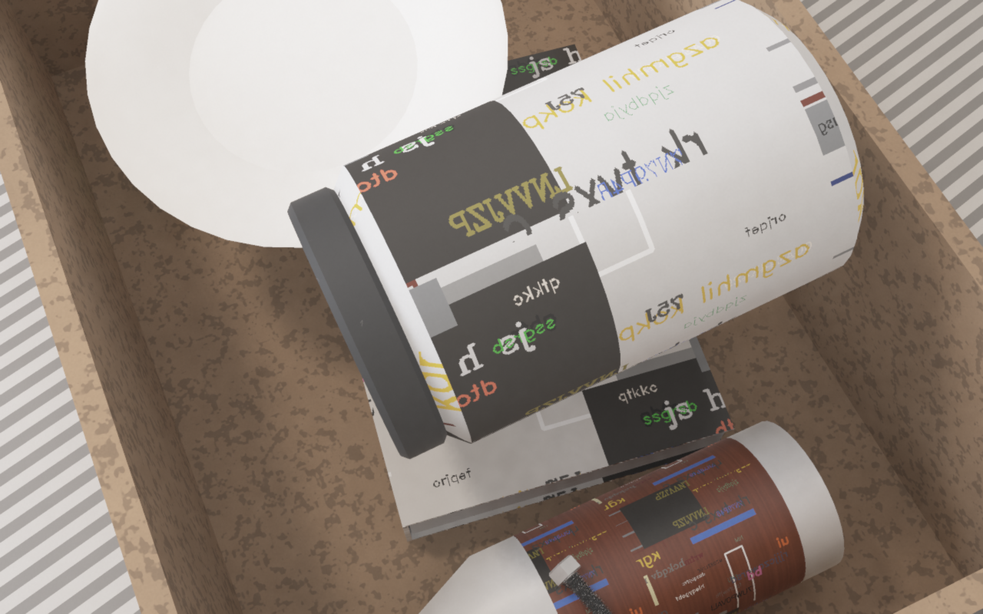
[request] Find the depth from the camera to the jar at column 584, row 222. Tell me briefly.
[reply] 28.9 cm.
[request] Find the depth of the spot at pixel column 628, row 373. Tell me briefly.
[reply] 41.7 cm.
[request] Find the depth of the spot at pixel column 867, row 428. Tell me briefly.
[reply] 43.0 cm.
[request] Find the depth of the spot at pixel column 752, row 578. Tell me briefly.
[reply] 36.1 cm.
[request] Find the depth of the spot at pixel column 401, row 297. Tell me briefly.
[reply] 28.5 cm.
